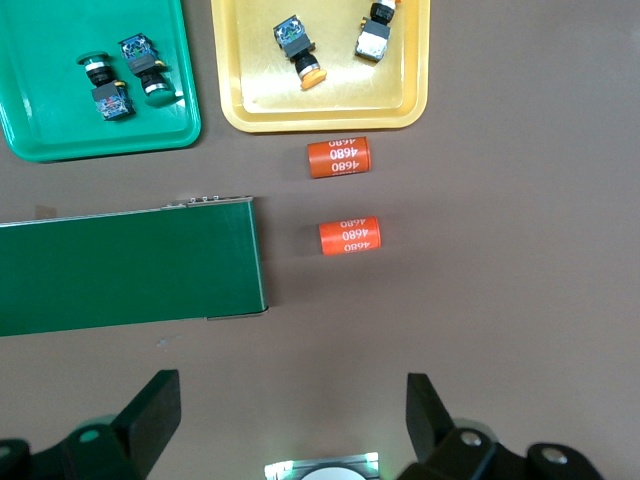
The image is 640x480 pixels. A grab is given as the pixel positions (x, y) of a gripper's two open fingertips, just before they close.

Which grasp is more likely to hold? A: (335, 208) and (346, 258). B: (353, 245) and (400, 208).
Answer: A

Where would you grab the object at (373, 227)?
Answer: [[346, 212], [351, 253]]

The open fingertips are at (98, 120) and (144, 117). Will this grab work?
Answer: Yes

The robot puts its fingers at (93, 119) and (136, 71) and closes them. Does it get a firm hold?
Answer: No

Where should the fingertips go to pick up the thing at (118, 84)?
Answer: [[105, 49], [127, 121]]

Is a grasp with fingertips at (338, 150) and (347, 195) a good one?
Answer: No

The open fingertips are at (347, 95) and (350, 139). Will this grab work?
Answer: No

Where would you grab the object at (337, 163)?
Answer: [[335, 132], [340, 180]]

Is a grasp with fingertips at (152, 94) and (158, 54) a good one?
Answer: No

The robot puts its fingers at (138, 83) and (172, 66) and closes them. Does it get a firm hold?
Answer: Yes

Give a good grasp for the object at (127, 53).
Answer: [[132, 79], [174, 63]]

